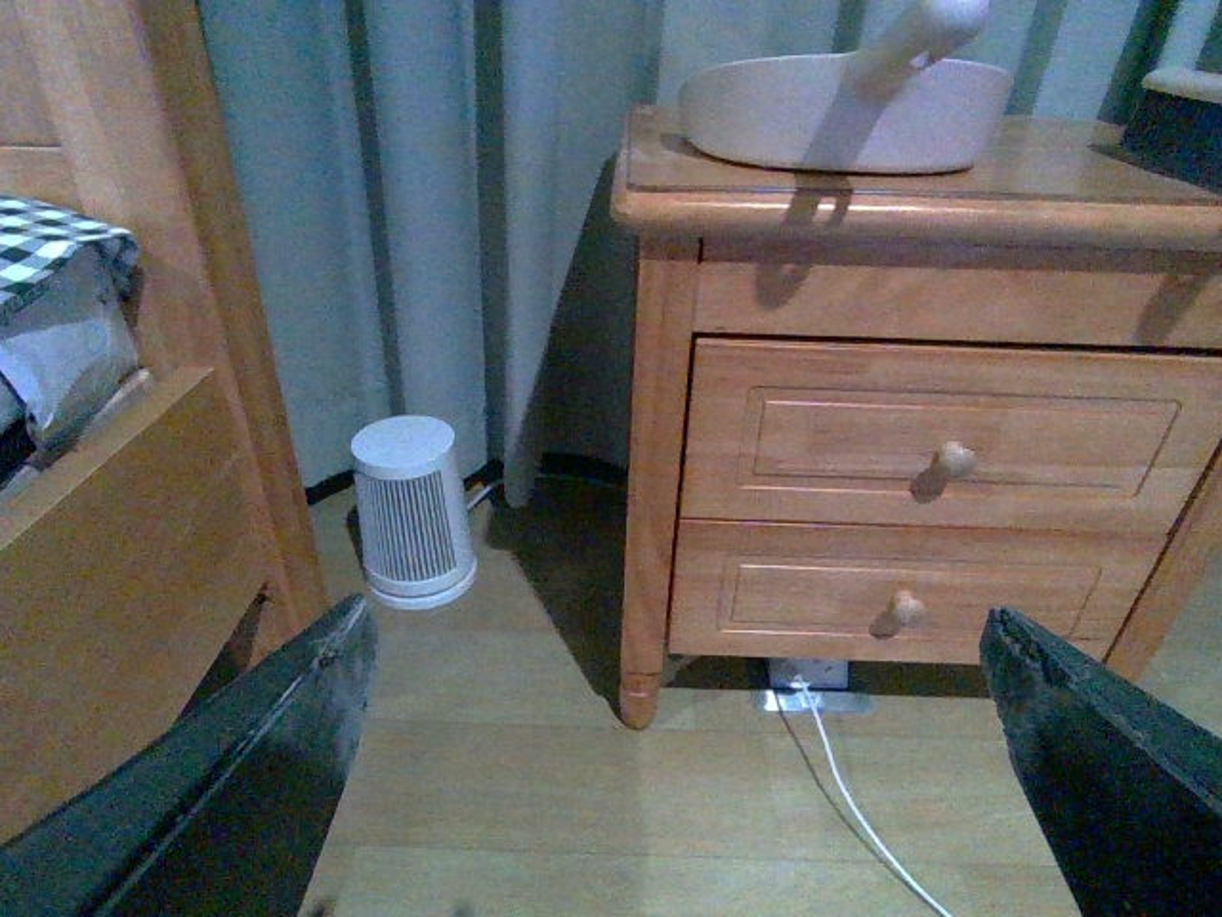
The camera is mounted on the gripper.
Input: 9.3 centimeters of clearance, enough for the small white fan heater at <415, 509>?
Output: no
Input: Let me know the length of the small white fan heater at <415, 509>.
Output: approximately 21.8 centimeters
Input: What is the distance between the dustpan at <841, 113> and the small white fan heater at <415, 509>, measured point to point?
Output: approximately 55.6 centimeters
